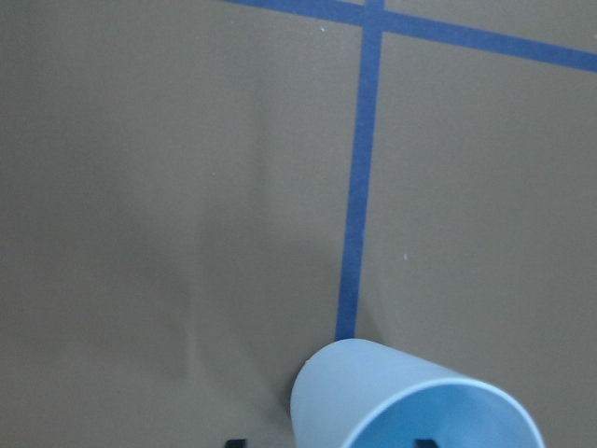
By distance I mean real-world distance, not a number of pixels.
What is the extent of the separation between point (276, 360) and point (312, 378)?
0.023 metres

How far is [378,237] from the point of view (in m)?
0.223

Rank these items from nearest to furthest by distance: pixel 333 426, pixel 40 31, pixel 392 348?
pixel 333 426 → pixel 40 31 → pixel 392 348

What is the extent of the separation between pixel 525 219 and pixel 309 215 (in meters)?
0.117

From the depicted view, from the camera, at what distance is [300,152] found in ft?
0.694

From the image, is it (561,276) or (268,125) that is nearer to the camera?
(268,125)

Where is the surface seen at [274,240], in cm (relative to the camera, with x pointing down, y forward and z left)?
(0.7, 21.0, 2.9)

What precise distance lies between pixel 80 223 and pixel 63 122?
4.2 centimetres

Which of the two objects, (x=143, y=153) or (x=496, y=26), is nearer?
(x=143, y=153)

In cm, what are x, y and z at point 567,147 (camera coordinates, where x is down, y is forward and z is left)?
(-4.2, 24.6, -12.4)

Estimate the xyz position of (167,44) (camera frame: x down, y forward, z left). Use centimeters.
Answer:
(-7.8, 19.6, 7.4)

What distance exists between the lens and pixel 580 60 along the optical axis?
9.67 inches

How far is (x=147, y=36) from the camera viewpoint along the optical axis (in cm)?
19.4

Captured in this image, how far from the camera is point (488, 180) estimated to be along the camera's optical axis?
0.236 meters

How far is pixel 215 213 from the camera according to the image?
204mm

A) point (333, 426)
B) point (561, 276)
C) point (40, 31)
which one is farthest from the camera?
point (561, 276)

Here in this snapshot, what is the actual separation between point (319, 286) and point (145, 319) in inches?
3.09

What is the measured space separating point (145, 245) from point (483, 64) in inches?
7.29

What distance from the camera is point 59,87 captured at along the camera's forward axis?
186 millimetres

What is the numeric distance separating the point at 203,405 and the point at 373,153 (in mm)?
141

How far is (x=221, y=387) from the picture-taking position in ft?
0.680

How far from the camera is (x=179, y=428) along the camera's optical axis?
20.3 cm

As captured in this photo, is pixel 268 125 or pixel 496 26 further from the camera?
pixel 496 26
